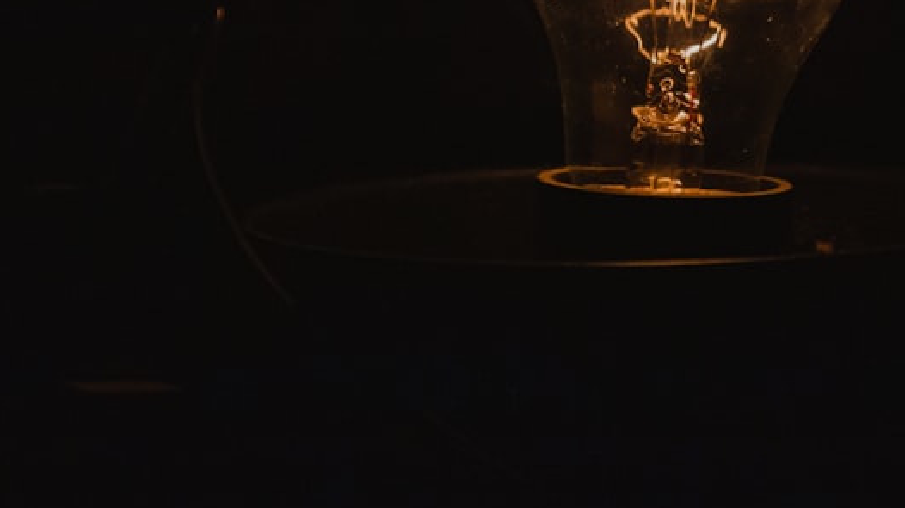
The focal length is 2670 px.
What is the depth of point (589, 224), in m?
0.45
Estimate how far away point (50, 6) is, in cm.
57.9
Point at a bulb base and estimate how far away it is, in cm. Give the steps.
Pixel: (661, 217)
Endpoints: (537, 214), (792, 217)
Span in the image = sqrt((792 - 537)^2 + (217 - 214)^2) = 255 px
Physical span ≈ 4.3 cm
Distance = focal length * physical span / span in the image = 2670 * 4.3 / 255 = 45.0 cm
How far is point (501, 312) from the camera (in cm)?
38.4
